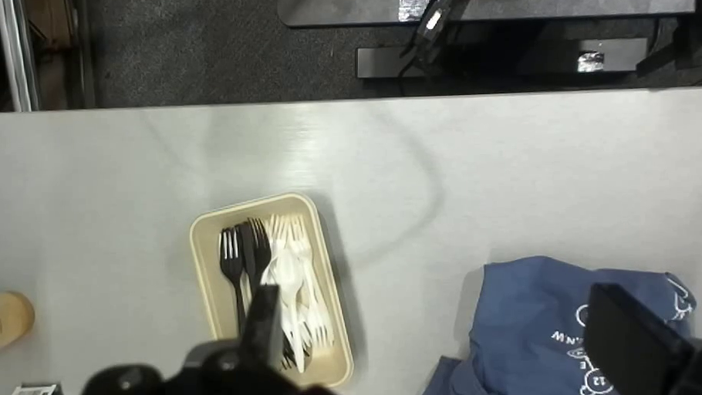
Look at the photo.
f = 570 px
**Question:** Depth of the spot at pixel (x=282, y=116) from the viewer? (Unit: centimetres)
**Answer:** Approximately 66.4 cm.

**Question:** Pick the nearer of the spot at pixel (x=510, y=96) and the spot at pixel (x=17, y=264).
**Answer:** The spot at pixel (x=510, y=96).

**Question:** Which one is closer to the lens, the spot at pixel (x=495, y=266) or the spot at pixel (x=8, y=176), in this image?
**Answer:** The spot at pixel (x=495, y=266).

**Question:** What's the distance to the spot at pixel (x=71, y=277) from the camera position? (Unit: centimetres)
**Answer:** Approximately 71.5 cm.

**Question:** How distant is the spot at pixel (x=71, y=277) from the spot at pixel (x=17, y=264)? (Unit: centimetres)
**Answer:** Approximately 8.0 cm.

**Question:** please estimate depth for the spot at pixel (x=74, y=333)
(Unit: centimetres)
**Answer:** Approximately 71.7 cm.

